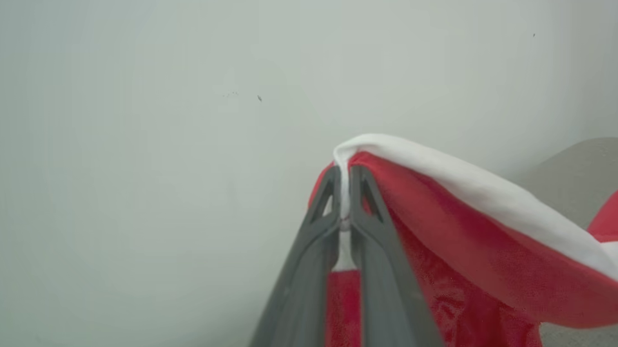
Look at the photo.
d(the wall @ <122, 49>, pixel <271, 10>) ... 0.19 meters
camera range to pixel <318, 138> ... 0.49 meters
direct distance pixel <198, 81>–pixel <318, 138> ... 0.19 meters
